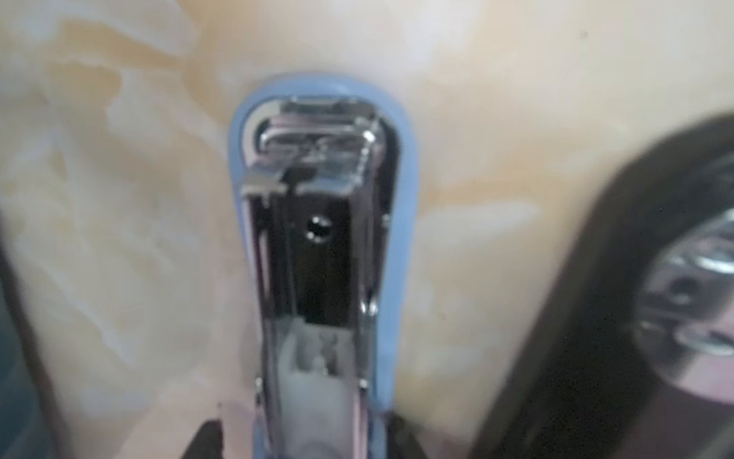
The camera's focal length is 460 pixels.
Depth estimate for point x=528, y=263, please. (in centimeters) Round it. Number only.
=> 8
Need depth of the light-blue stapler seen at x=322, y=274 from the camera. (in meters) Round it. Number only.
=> 0.07
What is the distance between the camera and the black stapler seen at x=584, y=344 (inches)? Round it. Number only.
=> 3
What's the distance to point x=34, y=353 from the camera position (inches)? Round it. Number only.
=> 4
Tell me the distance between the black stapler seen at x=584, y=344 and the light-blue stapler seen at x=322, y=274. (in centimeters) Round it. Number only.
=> 4
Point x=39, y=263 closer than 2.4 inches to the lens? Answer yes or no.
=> No
